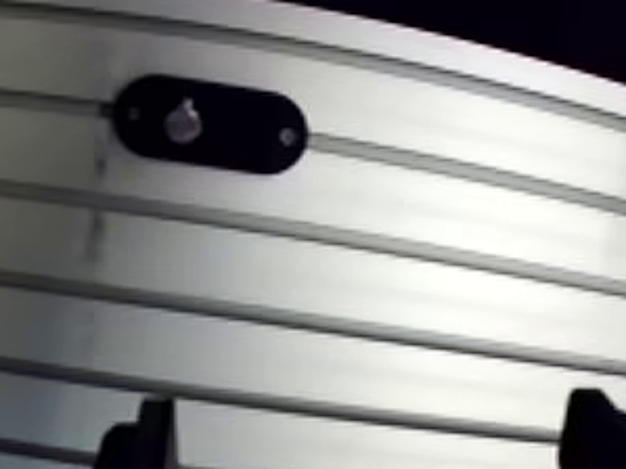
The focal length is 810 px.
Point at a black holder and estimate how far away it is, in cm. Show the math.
Pixel: (262, 135)
Opposite edges: (107, 110), (306, 138)
Size in the image = sqrt((306 - 107)^2 + (138 - 110)^2) = 201 px
True size ≈ 10.7 cm
Depth = focal length * true size / size in the image = 810 * 10.7 / 201 = 43.1 cm
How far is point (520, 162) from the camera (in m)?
0.440
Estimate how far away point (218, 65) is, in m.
0.422
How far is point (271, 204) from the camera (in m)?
0.438
